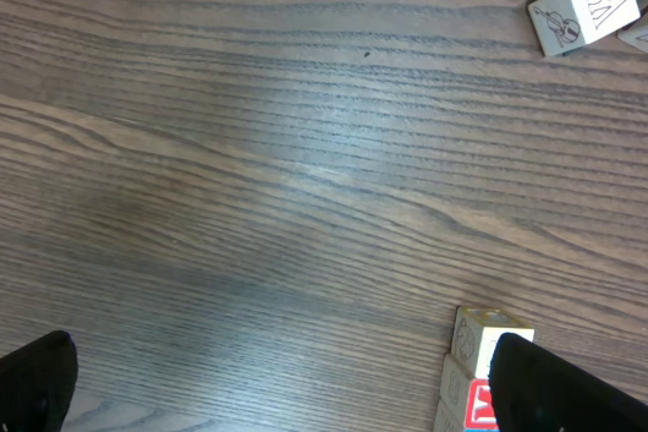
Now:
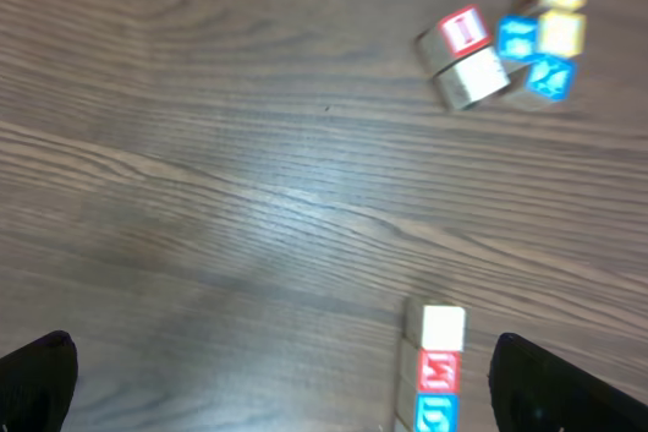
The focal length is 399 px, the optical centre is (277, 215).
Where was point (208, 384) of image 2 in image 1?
[207, 402]
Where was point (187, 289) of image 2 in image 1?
[179, 293]
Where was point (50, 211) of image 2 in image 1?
[1, 194]
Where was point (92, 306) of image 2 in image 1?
[63, 311]
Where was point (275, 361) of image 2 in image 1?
[288, 378]
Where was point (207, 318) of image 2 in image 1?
[204, 328]
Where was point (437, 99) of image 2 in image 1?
[524, 39]
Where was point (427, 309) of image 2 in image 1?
[486, 330]
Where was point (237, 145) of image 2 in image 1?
[242, 106]
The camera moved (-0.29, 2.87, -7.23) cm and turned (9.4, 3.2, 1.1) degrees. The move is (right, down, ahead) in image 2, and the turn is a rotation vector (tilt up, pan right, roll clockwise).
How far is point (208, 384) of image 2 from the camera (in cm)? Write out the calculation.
In image 1: (207, 402)
Lens distortion: small
With the camera's turn undone = (207, 402) rotated by (-9.4, -3.2, -1.1) degrees = (180, 494)
Parallax in y = 494 - 384 = 110 px
Pixels from centre = 494 - 215 = 279 px
Depth = (focal length × move down - pixels from centre × move ahead) / parallax = (399 × 2.87 - 279 × (-7.23)) / 110 = (1145.13 - (-2017.17)) / 110 = 3162.3 / 110 = 28.7 cm
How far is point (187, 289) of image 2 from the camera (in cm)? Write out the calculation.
In image 1: (179, 293)
Lens distortion: small
With the camera's turn undone = (179, 293) rotated by (-9.4, -3.2, -1.1) degrees = (152, 368)
Parallax in y = 368 - 289 = 79 px
Pixels from centre = 368 - 215 = 153 px
Depth = (focal length × move down - pixels from centre × move ahead) / parallax = (399 × 2.87 - 153 × (-7.23)) / 79 = (1145.13 - (-1106.19)) / 79 = 2251.32 / 79 = 28.5 cm
